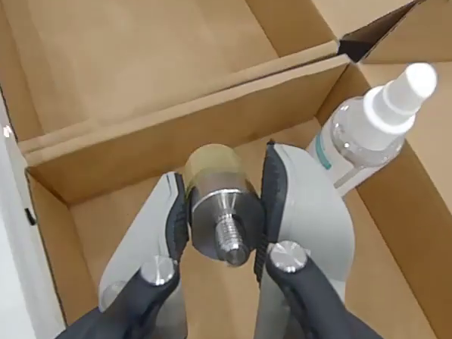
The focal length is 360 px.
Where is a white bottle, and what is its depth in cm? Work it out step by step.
Location: (364, 132)
Edges: (361, 97), (400, 149)
Span in pixels = √((400 - 361)² + (149 - 97)²) = 65 px
Actual span ≈ 3.3 cm
Depth = focal length · actual span / span in pixels = 360 · 3.3 / 65 = 18.3 cm
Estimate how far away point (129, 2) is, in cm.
31.8
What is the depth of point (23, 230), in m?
0.15
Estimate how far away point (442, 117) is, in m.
0.26
